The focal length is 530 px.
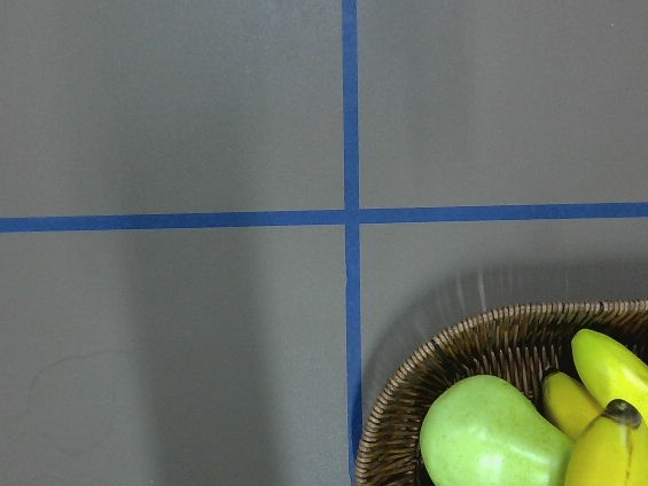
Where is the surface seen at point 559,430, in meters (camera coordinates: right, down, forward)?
(0.136, 0.108, 0.304)

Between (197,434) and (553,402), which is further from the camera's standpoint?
(197,434)

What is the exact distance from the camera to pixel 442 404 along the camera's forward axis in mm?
315

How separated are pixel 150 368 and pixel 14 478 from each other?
5.06 inches

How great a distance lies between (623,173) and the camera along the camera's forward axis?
35.7 cm

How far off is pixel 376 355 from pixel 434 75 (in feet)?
0.638

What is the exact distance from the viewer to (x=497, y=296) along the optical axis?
36.2 centimetres

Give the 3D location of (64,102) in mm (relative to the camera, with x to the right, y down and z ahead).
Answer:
(-176, -95, 359)

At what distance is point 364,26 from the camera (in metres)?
0.354

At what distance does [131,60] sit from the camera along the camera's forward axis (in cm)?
35.7

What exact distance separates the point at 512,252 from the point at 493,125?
8.7cm

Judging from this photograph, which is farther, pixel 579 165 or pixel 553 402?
pixel 579 165

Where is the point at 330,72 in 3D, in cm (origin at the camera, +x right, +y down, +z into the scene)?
(0.5, -11.4, 35.6)

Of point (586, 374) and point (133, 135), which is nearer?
point (586, 374)

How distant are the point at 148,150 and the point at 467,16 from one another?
0.760ft

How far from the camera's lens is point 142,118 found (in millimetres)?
359

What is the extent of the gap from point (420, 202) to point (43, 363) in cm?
28.5

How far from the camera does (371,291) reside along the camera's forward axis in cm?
36.3

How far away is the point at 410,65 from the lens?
1.164 feet

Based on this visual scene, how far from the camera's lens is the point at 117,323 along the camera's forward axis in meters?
0.366

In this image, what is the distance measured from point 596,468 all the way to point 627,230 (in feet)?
0.576
